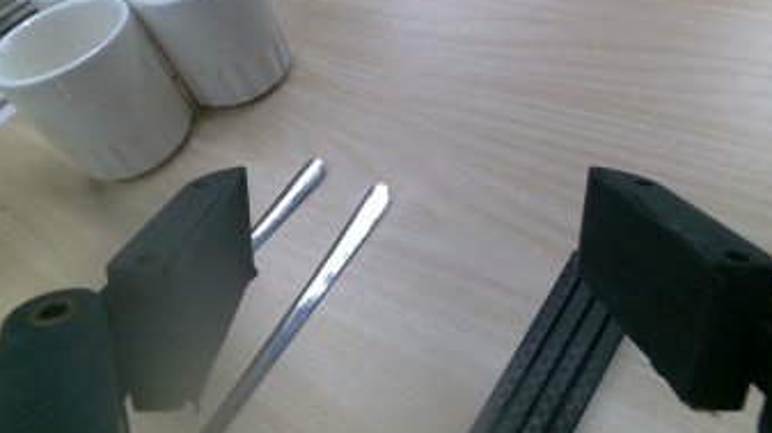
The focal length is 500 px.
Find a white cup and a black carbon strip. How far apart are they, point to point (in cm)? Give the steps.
White cup: at (74, 69), depth ≈ 19.5 cm
Black carbon strip: at (546, 386), depth ≈ 14.8 cm
Offset across the image ≈ 19.9 cm
Depth offset = 19.5 − 14.8 = 4.7 cm
Total distance = √(offset across the image² + depth offset²) = √(19.9² + 4.7²) = 20.4 cm
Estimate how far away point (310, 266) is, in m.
0.194
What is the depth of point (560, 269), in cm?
17.3
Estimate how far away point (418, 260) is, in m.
0.187
